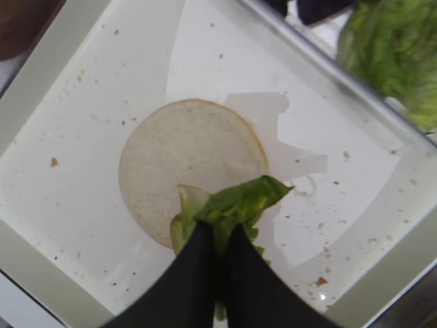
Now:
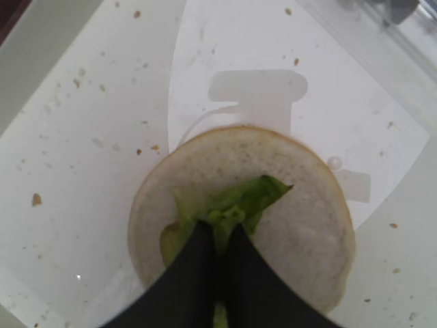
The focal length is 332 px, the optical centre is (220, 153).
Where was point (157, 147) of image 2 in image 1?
[135, 118]
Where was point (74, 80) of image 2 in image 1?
[77, 77]
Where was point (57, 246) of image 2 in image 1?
[69, 194]
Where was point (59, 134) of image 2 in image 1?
[68, 115]
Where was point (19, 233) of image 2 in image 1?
[42, 187]
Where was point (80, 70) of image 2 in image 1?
[81, 70]
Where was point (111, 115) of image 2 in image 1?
[103, 99]
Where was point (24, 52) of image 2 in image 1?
[45, 59]
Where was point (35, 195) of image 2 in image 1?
[53, 159]
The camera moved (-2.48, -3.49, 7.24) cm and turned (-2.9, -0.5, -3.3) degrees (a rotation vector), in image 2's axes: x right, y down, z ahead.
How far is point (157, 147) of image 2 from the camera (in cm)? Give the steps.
Same point in image 1: (135, 118)
Lens distortion: small
With the camera's turn undone = (135, 118) rotated by (2.9, 0.5, 3.3) degrees = (140, 96)
Shift in y = 96 - 147 = -51 px
Pixels from centre = 96 - 153 = -57 px
Depth = (focal length * move down - pixels from centre * move ahead) / shift = (332 * (-3.49) - (-57) * 7.24) / (-51) = (-1158.68 - (-412.68)) / (-51) = -746 / (-51) = 14.6 cm
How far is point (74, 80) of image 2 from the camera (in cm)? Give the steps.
Same point in image 1: (77, 77)
Lens distortion: small
With the camera's turn undone = (77, 77) rotated by (2.9, 0.5, 3.3) degrees = (84, 51)
Shift in y = 51 - 80 = -29 px
Pixels from centre = 51 - 153 = -102 px
Depth = (focal length * move down - pixels from centre * move ahead) / shift = (332 * (-3.49) - (-102) * 7.24) / (-29) = (-1158.68 - (-738.48)) / (-29) = -420.2 / (-29) = 14.5 cm
